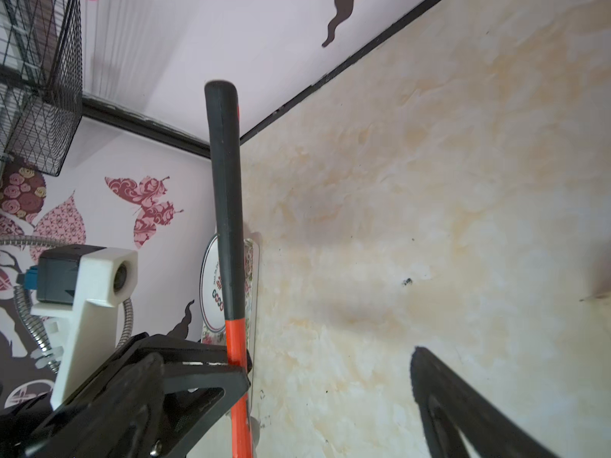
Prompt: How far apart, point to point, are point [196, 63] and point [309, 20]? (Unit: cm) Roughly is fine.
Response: 23 centimeters.

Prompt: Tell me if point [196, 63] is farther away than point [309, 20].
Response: Yep.

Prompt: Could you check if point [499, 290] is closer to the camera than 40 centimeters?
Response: Yep.

